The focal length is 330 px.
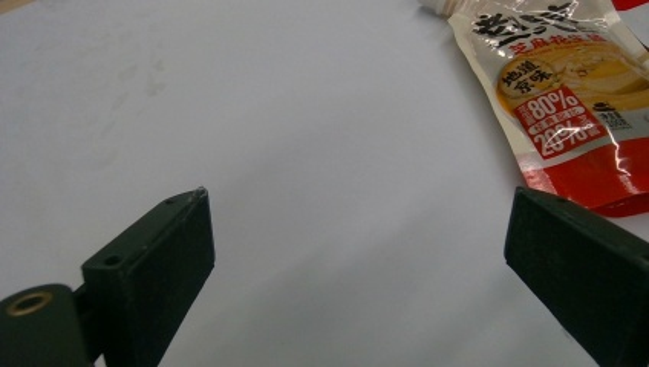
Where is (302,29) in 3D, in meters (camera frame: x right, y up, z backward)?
(-0.015, 0.102, -0.220)

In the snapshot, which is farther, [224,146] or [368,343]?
[224,146]

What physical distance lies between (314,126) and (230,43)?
0.097 metres

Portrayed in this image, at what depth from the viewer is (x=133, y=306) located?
2.38 inches

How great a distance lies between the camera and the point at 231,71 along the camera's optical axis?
0.206 metres

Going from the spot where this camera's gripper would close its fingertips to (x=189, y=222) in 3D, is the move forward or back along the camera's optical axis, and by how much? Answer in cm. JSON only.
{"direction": "back", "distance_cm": 3.2}

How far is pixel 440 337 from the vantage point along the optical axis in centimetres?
11.6

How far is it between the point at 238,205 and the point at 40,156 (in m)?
0.127

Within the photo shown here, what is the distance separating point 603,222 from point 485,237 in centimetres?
6.3

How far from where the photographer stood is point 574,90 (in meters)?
0.142

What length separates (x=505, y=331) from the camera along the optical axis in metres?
0.115

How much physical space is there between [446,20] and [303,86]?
10.1cm

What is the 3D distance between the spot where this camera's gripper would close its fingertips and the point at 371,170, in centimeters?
4.6

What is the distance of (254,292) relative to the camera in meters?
0.132

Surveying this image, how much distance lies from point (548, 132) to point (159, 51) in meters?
0.235

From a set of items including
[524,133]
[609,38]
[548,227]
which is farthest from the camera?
[609,38]

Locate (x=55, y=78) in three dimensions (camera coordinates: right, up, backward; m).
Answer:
(-0.182, 0.071, -0.222)

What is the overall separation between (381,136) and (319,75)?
58 mm

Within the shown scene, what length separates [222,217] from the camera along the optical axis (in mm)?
152

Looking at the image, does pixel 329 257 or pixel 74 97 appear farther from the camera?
pixel 74 97

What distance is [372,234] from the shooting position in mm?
139

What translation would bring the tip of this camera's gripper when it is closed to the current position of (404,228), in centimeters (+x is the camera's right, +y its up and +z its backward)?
(2.4, -1.1, -2.6)

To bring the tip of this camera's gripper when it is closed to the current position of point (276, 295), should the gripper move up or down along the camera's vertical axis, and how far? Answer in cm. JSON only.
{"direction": "down", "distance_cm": 3.7}

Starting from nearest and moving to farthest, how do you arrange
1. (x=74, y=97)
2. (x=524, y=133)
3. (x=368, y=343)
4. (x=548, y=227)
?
1. (x=548, y=227)
2. (x=368, y=343)
3. (x=524, y=133)
4. (x=74, y=97)

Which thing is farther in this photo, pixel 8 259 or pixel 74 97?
pixel 74 97

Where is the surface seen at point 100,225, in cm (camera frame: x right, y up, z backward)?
(-10.7, -2.0, -15.7)

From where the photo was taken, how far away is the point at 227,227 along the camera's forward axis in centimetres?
14.9
